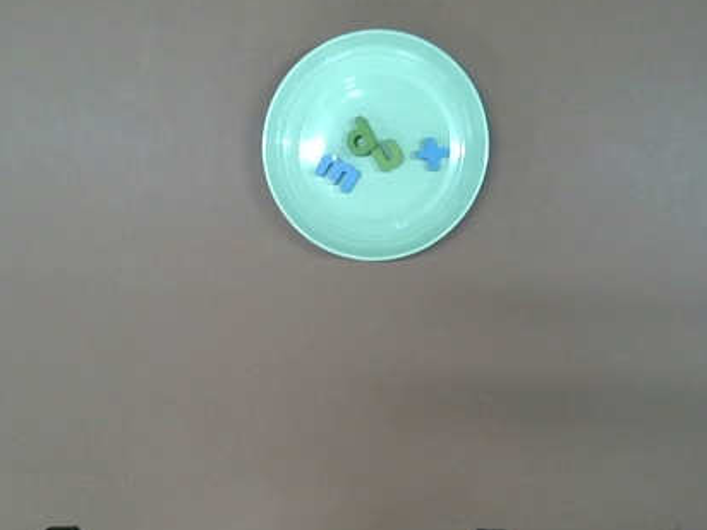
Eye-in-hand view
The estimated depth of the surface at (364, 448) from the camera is 65 cm.
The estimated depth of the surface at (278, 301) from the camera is 64 cm.
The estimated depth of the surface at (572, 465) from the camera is 65 cm.
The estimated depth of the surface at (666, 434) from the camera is 65 cm.
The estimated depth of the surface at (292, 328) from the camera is 64 cm.
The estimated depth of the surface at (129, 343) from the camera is 64 cm.
